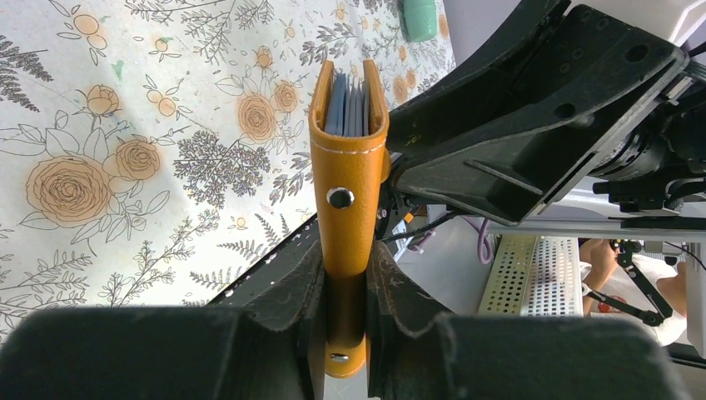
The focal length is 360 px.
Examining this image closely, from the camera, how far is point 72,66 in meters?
0.205

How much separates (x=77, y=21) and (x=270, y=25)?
153 millimetres

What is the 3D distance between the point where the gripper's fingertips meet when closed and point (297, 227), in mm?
203

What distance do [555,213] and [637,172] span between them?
1.792 feet

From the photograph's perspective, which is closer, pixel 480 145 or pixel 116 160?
pixel 480 145

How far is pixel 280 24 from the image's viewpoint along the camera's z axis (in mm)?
331

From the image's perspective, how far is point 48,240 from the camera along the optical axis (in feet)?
0.642

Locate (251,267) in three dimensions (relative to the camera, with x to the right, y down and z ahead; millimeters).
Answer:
(-88, 53, 302)

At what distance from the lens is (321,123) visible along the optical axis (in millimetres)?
93

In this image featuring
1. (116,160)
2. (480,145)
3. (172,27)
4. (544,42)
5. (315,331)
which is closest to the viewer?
(315,331)

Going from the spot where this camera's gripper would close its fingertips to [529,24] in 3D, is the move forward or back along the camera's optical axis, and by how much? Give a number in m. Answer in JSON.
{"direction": "forward", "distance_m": 0.029}

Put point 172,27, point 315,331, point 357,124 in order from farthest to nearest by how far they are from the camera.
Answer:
point 172,27, point 357,124, point 315,331

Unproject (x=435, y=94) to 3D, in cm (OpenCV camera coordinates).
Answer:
(4.1, -5.5, 18.1)

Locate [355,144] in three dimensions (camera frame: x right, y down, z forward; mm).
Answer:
(0, -14, 83)

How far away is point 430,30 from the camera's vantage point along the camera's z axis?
50.3cm

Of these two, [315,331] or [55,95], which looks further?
[55,95]

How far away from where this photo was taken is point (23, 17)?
0.189 meters

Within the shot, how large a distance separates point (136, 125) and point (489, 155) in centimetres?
21.8

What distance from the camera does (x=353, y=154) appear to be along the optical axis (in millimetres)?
84

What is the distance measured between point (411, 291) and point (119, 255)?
0.691 ft

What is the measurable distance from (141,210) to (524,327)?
0.837ft

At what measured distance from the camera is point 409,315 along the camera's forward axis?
0.240 feet

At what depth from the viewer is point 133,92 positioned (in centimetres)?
23.1

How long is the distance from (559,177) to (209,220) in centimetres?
23.4

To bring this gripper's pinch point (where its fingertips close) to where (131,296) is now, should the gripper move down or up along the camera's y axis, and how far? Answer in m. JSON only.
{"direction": "down", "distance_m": 0.041}

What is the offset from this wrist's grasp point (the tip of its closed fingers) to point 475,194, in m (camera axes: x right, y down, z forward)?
(0.065, -0.024, 0.036)

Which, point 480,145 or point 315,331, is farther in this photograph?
point 480,145
